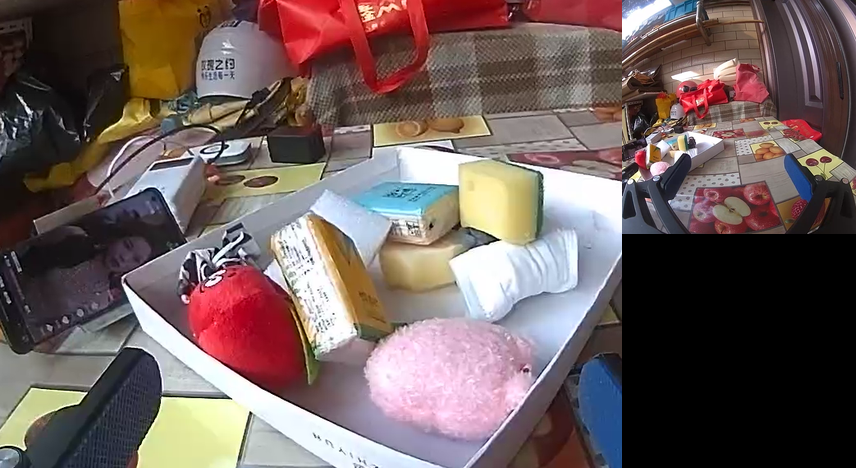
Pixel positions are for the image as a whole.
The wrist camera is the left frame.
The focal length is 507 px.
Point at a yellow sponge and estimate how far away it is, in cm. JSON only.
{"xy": [500, 199], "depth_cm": 28.1}
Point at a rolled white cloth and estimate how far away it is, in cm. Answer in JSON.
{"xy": [515, 269], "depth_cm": 27.6}
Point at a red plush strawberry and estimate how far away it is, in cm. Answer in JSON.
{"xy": [244, 323], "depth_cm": 21.7}
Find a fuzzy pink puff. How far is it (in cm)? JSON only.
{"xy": [446, 376], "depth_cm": 19.4}
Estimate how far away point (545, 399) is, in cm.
20.6
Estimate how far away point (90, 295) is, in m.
0.317
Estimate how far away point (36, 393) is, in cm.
25.3
